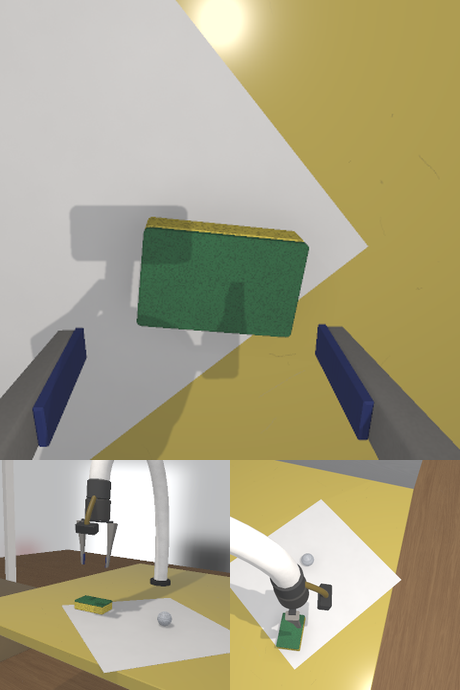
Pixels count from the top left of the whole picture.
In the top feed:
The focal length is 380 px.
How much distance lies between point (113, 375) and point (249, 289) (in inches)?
5.13

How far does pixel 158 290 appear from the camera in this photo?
23.0 centimetres

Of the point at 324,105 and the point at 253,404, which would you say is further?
the point at 253,404

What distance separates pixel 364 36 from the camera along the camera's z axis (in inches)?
9.05

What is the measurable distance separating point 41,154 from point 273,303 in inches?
6.79

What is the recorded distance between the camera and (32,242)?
0.242 meters

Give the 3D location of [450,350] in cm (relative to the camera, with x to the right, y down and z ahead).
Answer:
(17.0, 9.3, 30.6)

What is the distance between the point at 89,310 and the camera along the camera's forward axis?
261mm

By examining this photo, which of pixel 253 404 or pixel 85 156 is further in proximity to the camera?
pixel 253 404

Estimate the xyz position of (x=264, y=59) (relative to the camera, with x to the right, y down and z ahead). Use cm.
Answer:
(2.0, -10.1, 22.6)

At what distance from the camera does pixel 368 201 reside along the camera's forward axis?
26.1cm

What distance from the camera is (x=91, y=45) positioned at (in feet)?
0.696

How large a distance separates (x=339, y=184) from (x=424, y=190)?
58 millimetres

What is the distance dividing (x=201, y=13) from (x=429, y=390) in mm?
322

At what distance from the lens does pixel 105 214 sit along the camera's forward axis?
242 millimetres

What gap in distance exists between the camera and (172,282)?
0.754ft
